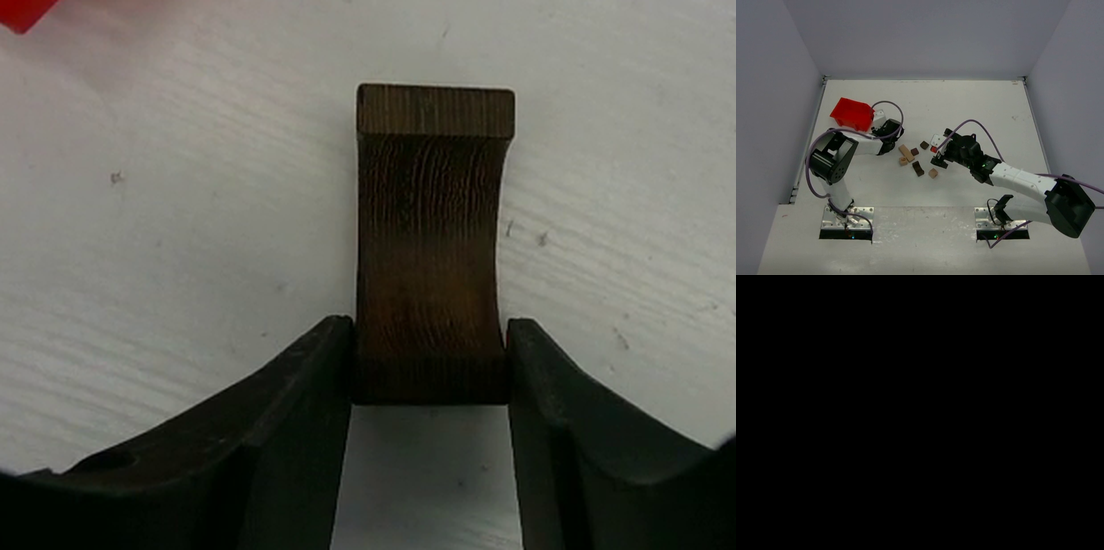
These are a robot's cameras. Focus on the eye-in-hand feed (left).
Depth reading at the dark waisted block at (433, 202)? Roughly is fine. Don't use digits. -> fourteen centimetres
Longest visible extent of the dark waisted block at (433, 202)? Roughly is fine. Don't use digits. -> six centimetres
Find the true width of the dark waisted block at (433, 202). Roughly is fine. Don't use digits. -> three centimetres
